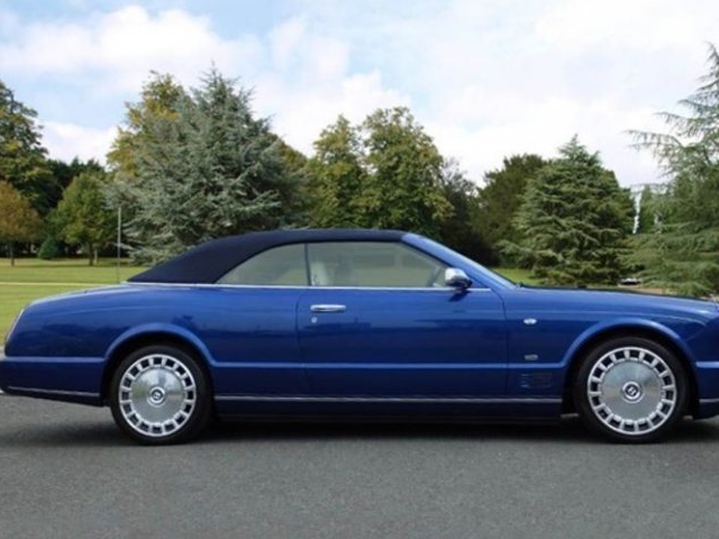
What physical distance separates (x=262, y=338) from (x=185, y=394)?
0.62 meters

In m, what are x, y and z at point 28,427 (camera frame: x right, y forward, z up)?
(-2.51, 6.18, -1.20)

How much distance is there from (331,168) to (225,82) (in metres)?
34.2

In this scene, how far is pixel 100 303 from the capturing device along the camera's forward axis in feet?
17.7

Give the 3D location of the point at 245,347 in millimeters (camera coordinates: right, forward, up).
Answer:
(-738, 5258, -505)

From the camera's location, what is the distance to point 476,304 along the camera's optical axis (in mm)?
5219

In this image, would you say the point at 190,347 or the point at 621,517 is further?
the point at 190,347

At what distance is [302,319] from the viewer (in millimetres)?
5241

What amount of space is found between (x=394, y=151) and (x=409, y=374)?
188 feet

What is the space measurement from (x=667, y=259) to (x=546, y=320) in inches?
768

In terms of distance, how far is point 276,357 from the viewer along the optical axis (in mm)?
5235

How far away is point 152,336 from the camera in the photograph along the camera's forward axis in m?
5.35

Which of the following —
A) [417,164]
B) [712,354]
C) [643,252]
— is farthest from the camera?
[417,164]

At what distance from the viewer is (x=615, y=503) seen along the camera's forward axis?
3985mm

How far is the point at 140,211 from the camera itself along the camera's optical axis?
2724cm

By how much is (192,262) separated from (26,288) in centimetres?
2601

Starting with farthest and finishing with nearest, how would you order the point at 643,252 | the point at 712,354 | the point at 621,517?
the point at 643,252 → the point at 712,354 → the point at 621,517

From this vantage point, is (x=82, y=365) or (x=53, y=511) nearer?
(x=53, y=511)

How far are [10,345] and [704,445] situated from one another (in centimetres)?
463

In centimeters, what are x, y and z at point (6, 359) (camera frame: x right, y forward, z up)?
(-234, 541, -60)

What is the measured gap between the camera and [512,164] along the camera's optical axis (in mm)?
72673

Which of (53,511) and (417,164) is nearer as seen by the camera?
(53,511)

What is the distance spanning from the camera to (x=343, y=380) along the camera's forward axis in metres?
5.21
